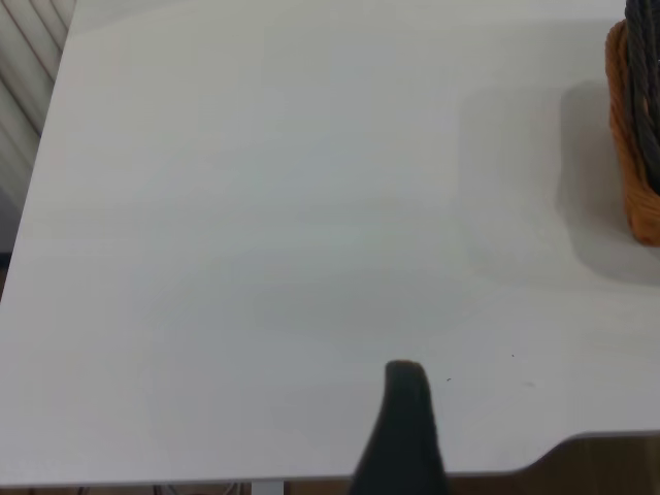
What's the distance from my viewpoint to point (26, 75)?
Approx. 690 mm

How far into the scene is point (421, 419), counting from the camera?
Approx. 103 mm

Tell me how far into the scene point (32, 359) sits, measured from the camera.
Approx. 495 mm

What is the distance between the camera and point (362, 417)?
Approx. 464 mm

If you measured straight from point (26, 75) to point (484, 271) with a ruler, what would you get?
Approx. 531 mm

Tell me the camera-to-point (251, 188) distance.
Approx. 562 mm

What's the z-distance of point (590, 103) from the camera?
Approx. 592 mm

